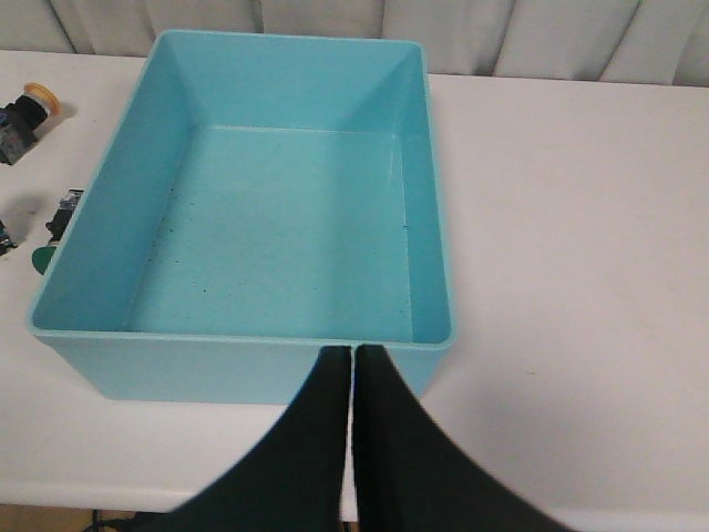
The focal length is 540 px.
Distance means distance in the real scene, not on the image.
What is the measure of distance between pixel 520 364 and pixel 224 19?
0.458 metres

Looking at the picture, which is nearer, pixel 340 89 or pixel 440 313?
pixel 440 313

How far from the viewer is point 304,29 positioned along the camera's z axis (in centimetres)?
59.6

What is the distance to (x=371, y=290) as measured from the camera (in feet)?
1.430

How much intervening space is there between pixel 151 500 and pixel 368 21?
0.498 metres

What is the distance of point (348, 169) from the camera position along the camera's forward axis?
526 millimetres

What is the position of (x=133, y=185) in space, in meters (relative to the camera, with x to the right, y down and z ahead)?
(-0.167, -0.052, 0.421)

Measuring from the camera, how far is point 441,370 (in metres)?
0.400

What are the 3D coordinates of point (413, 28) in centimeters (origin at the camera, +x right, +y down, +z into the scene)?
(6.8, -24.3, 59.4)

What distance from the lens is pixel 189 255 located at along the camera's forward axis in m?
0.450

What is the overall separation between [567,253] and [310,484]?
1.496 ft

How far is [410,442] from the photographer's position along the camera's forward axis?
76 millimetres

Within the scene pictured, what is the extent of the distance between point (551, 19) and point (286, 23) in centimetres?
28.1

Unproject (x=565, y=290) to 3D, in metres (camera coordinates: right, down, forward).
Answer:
(0.177, 0.031, 0.452)

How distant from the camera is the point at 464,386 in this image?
0.394 m

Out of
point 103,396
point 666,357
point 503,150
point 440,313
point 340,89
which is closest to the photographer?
point 440,313

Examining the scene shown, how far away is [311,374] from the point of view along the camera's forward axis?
0.098 metres

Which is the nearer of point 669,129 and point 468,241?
point 468,241

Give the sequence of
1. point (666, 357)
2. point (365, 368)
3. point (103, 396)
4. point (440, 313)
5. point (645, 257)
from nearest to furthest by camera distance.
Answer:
point (365, 368)
point (440, 313)
point (103, 396)
point (666, 357)
point (645, 257)

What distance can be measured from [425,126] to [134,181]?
0.751ft

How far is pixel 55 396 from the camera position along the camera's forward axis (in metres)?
0.377

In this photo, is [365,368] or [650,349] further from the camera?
[650,349]
